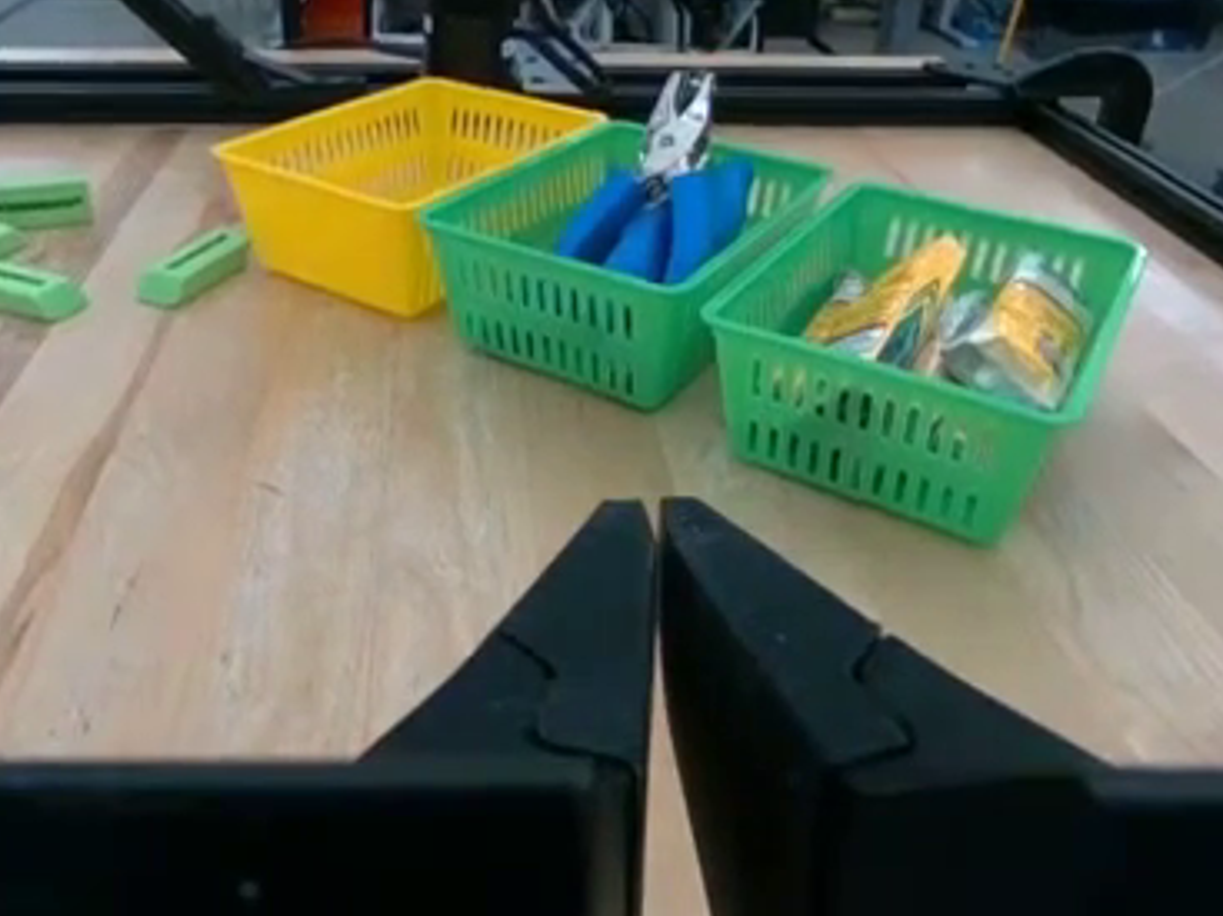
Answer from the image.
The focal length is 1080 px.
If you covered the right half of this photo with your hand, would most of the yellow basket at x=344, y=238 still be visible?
yes
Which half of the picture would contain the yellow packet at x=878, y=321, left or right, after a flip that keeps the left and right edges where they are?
right
